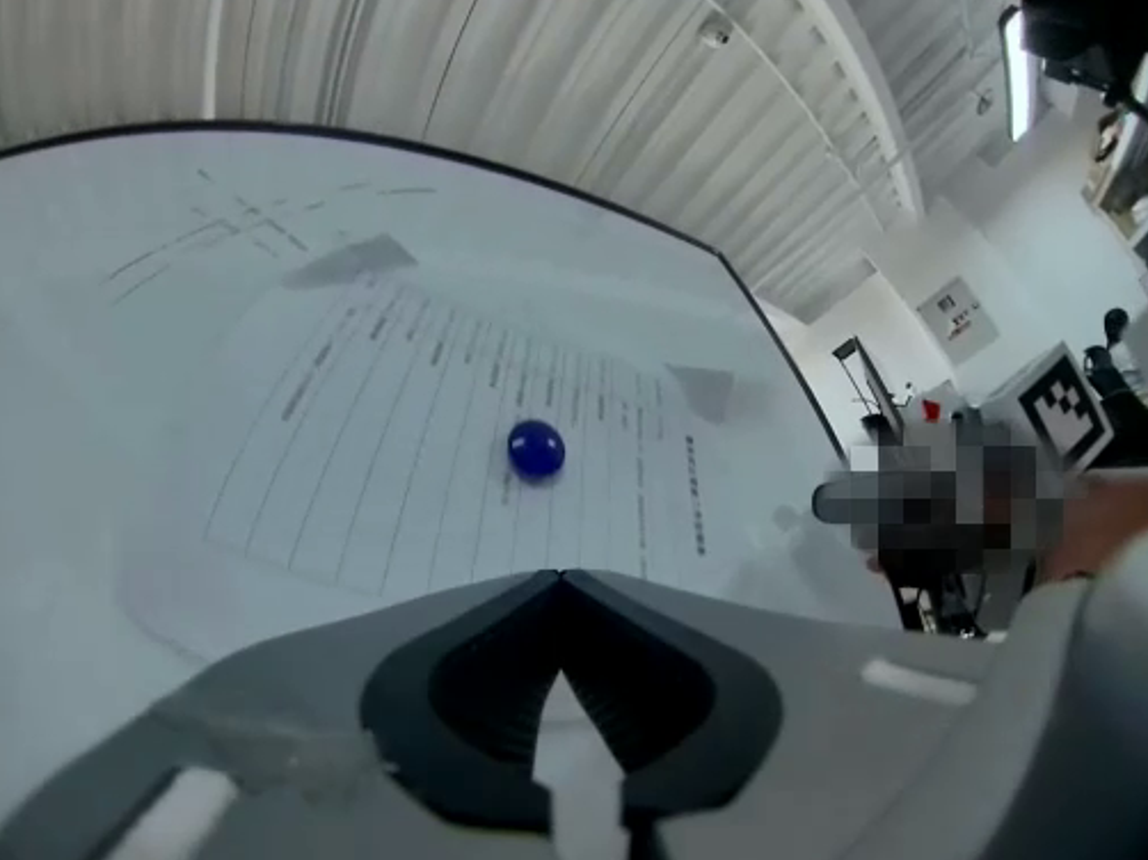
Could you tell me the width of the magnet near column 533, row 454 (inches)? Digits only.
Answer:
1
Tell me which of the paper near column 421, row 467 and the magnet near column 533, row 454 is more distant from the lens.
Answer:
magnet
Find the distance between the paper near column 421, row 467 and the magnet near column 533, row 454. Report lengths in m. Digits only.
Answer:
0.05
